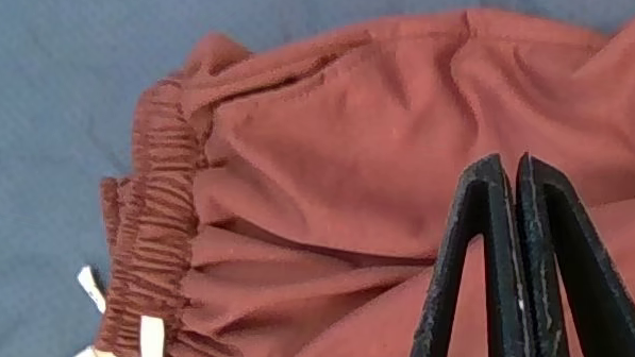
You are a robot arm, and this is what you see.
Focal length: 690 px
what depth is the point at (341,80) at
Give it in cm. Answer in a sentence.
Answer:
The camera depth at the point at (341,80) is 34.9 centimetres.
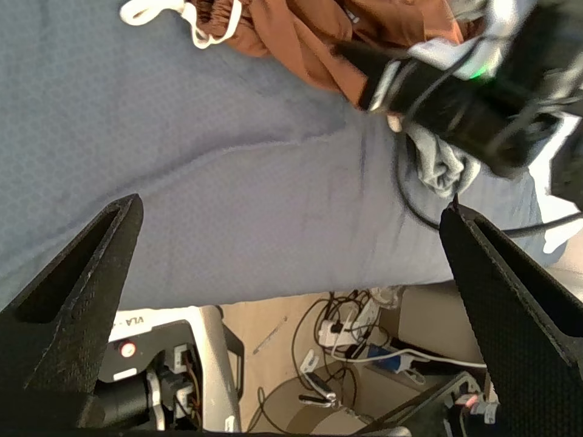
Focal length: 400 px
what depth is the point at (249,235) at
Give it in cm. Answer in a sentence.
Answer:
The camera depth at the point at (249,235) is 39.4 centimetres.
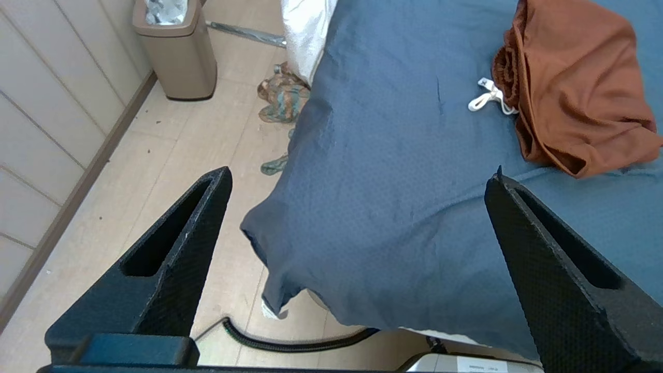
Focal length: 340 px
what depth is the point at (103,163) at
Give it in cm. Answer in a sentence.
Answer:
The camera depth at the point at (103,163) is 88.2 centimetres.
